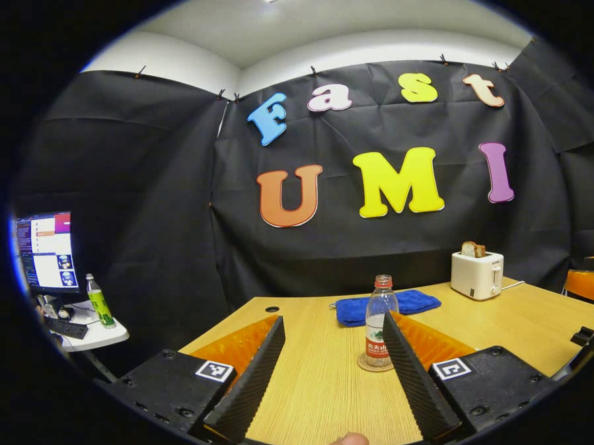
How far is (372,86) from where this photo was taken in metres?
0.808

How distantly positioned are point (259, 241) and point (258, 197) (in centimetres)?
22.0

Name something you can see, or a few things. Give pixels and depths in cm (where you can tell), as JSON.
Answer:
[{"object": "clear water bottle", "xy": [380, 317]}, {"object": "monitor", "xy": [44, 251]}, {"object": "white toaster", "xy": [477, 274], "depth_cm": 42.8}, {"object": "green bottle", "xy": [94, 300]}, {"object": "wooden table", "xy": [325, 391], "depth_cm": 24.2}, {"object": "round coaster", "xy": [374, 365], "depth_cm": 28.7}]

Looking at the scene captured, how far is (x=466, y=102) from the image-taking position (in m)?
0.598

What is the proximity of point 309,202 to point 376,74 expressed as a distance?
2.904ft

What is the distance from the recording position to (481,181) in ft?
1.873

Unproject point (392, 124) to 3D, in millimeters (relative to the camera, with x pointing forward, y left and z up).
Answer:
(745, -385, 487)

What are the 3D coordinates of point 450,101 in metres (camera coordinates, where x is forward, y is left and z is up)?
(0.644, -0.685, 0.686)

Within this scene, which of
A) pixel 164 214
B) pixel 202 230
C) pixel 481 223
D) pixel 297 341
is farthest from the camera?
pixel 202 230

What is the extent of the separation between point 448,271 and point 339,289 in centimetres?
44.3

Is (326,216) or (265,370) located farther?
(326,216)

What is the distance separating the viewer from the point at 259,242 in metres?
0.870

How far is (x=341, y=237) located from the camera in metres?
0.757

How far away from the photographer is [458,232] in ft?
2.005

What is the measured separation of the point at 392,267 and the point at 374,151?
517 mm

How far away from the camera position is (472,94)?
57.7 cm

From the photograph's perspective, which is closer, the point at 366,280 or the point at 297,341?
the point at 297,341

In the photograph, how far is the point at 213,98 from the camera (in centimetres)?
103.7
